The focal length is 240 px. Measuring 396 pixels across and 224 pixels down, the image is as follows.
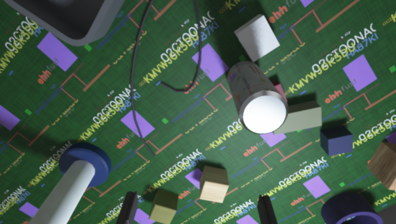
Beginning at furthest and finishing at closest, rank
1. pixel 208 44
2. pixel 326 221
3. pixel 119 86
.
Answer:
pixel 326 221, pixel 119 86, pixel 208 44

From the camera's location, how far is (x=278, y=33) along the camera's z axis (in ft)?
1.136

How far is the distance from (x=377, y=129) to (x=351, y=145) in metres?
0.068

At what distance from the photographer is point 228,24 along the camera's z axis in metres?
0.341

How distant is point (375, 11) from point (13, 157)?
64.7cm

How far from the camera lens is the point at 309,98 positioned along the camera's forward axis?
0.391 meters

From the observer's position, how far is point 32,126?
1.372 feet

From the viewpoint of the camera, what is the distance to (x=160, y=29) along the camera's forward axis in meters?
0.345

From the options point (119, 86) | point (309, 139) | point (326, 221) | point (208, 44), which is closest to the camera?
point (208, 44)

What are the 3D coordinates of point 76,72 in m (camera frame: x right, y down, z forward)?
(-0.191, -0.062, 0.374)

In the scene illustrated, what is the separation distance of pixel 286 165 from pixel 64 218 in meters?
0.377

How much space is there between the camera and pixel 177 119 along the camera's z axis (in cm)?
40.9

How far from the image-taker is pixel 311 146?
0.432 metres

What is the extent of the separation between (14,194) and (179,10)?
0.494 metres

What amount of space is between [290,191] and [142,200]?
30.3cm

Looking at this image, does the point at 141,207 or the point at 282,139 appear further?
the point at 141,207

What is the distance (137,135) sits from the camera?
0.424 m

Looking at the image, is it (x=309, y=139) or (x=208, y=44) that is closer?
(x=208, y=44)

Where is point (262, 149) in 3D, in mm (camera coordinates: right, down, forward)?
(117, 68, 435)

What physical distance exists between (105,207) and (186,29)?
1.315 feet

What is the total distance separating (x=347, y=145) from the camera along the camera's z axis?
1.291ft

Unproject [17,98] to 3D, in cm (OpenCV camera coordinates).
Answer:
(-30.0, -2.3, 39.4)
